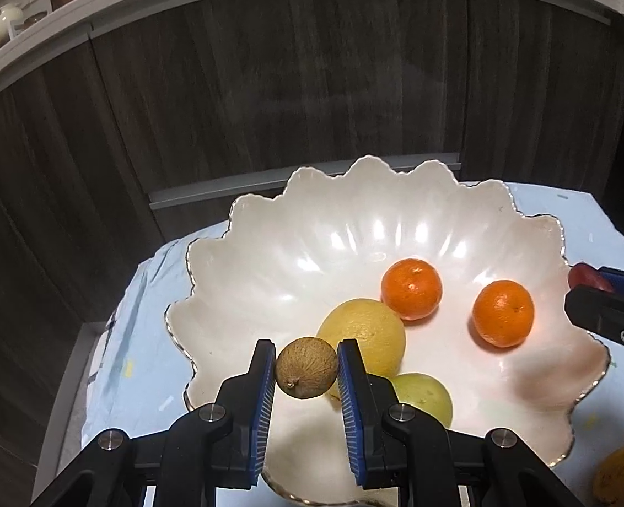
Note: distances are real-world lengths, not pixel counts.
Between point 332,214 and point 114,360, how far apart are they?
225 mm

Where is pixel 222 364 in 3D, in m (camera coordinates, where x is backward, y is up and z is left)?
(-0.193, -0.067, 0.054)

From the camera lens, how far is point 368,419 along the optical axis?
0.073 metres

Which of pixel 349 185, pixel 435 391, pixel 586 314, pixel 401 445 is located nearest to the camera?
pixel 401 445

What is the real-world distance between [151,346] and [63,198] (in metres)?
0.513

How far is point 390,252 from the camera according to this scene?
0.298m

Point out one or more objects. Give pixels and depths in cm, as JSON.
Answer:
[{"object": "white scalloped bowl", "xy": [255, 275], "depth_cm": 26.3}, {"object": "small brown round fruit", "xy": [306, 367], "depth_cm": 10.6}]

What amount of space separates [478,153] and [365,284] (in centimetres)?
44.2

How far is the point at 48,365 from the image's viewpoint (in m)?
0.622

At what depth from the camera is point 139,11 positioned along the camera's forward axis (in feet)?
1.177

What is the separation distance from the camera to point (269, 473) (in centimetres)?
12.1

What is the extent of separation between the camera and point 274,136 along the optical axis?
1.720ft

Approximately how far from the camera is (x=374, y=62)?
451mm

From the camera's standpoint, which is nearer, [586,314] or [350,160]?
[586,314]

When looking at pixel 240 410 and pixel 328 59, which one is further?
pixel 328 59

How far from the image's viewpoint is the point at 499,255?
0.831 feet

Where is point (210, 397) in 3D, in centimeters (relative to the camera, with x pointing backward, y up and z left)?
(-15.6, -7.3, 5.2)

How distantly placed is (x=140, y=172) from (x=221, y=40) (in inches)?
10.70
